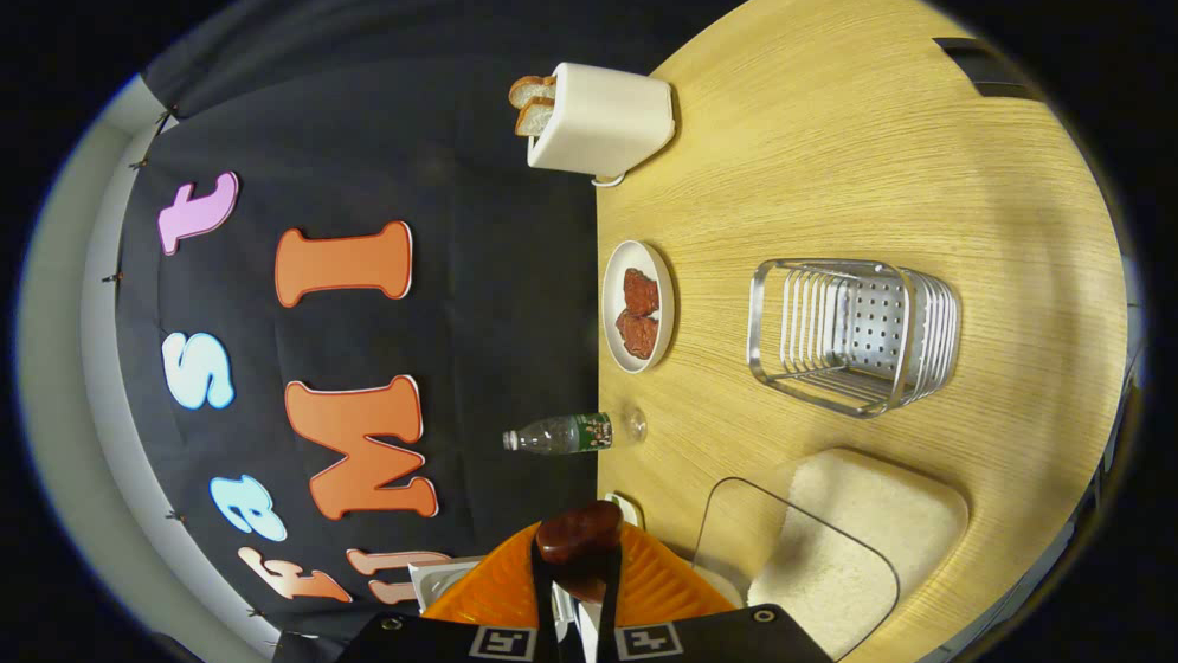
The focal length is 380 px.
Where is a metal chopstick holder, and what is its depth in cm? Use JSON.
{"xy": [854, 335], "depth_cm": 21.8}
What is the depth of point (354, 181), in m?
0.57
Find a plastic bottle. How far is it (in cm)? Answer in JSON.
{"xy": [562, 436], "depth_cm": 53.4}
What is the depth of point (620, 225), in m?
0.60
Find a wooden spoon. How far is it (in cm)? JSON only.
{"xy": [579, 529], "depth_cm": 11.3}
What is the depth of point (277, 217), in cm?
54.2
